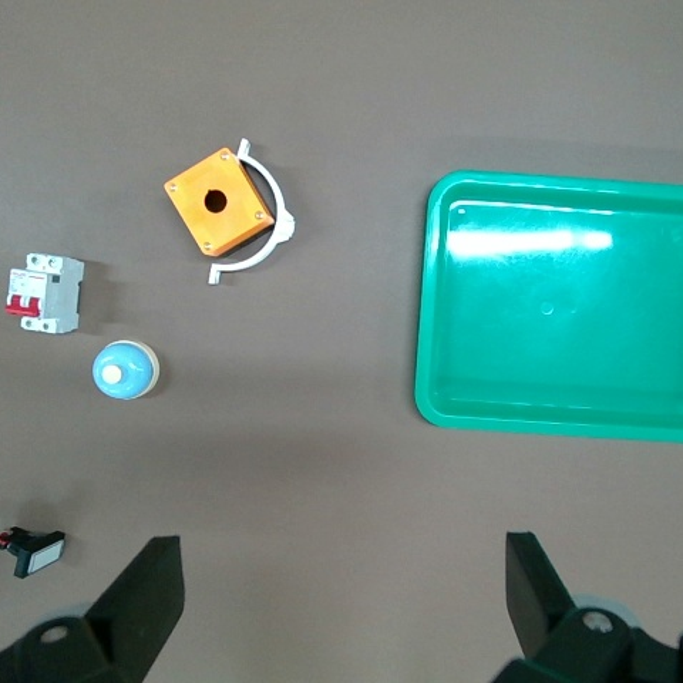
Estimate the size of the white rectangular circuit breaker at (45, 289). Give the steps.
Physical size ≈ 7.6 cm
Edge pixels: (40, 331), (50, 254)
Apparent size = sqrt((50 - 40)^2 + (331 - 254)^2) = 78 px
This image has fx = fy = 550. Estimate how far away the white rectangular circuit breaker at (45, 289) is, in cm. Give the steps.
Depth = focal length * physical size / apparent size = 550 * 7.6 / 78 = 53.6 cm
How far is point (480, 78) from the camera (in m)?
0.564
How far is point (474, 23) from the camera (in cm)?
55.8
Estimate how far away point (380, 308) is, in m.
0.587
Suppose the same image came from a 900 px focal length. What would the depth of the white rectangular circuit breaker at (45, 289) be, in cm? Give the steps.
Depth = focal length * physical size / apparent size = 900 * 7.6 / 78 = 87.7 cm
